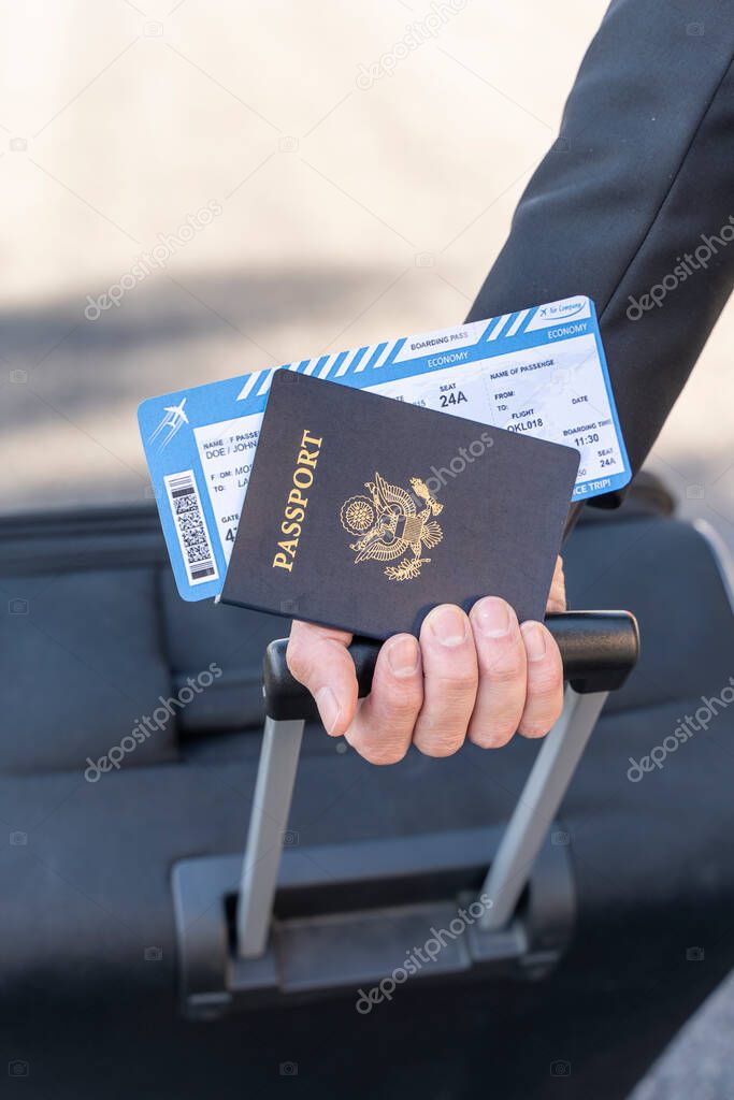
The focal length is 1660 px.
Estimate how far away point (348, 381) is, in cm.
64.3
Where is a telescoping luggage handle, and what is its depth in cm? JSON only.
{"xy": [534, 810], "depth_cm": 74.1}
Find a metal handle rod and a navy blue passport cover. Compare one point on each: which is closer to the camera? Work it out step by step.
Metal handle rod: at (538, 807), depth ≈ 74.0 cm
Navy blue passport cover: at (393, 512), depth ≈ 62.6 cm
Depths: 62.6 < 74.0
Closer: navy blue passport cover
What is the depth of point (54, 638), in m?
0.833
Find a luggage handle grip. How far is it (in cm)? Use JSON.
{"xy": [574, 635], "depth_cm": 65.3}
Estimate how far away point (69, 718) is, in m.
0.804
